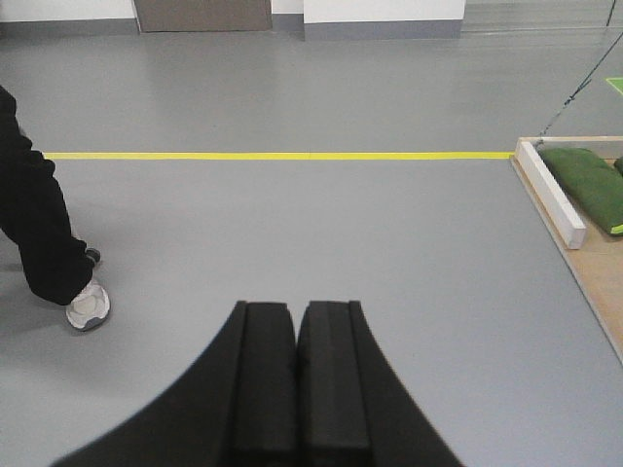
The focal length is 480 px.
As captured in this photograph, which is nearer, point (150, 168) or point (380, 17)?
point (150, 168)

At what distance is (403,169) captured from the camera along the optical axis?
70.43 inches

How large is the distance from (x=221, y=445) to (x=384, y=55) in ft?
9.480

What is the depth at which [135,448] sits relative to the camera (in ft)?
0.245

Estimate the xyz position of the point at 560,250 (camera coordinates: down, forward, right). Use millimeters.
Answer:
(114, 1391, 748)

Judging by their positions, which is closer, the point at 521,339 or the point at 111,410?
the point at 111,410

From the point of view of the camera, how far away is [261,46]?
302.5 cm

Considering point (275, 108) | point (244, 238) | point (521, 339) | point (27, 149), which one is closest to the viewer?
point (27, 149)

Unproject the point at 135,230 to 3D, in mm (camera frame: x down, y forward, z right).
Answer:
(62, 1583, -542)

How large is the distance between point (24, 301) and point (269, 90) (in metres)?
1.538

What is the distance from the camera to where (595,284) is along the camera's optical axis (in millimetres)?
1264

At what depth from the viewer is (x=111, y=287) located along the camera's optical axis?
54.13 inches

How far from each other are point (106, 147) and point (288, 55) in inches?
50.59

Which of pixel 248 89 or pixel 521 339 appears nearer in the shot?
pixel 521 339

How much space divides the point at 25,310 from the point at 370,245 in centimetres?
98.6

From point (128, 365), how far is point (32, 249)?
0.352 meters

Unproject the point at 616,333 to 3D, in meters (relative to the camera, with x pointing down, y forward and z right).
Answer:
(0.289, 1.140, 0.748)

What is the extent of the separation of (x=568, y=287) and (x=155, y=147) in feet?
5.249

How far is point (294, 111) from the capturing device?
88.65 inches

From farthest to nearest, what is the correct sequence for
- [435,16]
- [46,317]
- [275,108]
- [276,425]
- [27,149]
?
[435,16], [275,108], [46,317], [27,149], [276,425]

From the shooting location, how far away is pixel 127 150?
203.5 centimetres

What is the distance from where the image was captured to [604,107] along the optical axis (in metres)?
2.129

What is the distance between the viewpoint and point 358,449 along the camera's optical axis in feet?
0.267
